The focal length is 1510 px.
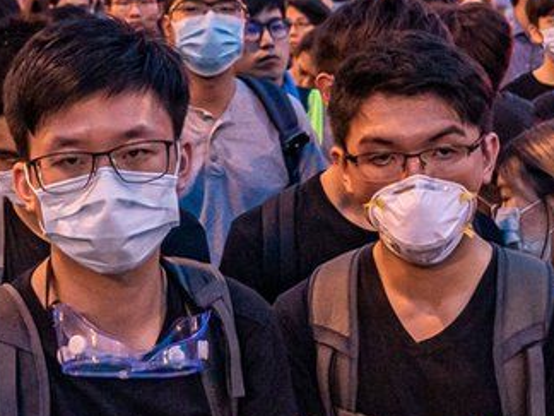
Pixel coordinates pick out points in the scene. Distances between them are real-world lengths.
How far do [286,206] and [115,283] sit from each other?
1272 millimetres

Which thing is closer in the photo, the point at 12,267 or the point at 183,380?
the point at 183,380

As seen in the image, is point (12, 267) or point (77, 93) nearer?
point (77, 93)

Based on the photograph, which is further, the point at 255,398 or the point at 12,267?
the point at 12,267

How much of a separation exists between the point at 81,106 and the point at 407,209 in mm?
669

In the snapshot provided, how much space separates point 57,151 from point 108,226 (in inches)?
7.1

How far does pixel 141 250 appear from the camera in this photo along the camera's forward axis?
8.83 ft

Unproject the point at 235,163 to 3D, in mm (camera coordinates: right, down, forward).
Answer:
(-142, -151, 5133)

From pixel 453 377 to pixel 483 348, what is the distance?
8cm

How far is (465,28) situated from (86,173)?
11.2ft

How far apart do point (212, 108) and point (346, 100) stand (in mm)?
2126

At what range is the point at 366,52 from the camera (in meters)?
3.19

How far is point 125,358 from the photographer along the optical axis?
2.67 m

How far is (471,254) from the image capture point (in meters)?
3.03

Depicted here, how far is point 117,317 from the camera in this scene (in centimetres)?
273

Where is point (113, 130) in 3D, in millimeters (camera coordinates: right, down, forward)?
(-293, -138, 2713)

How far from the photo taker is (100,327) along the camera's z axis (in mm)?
2716

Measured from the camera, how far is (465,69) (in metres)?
3.16

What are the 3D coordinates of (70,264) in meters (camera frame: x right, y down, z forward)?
(-0.37, 0.10, 2.74)

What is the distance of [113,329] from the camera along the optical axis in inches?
107

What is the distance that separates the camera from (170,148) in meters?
2.79
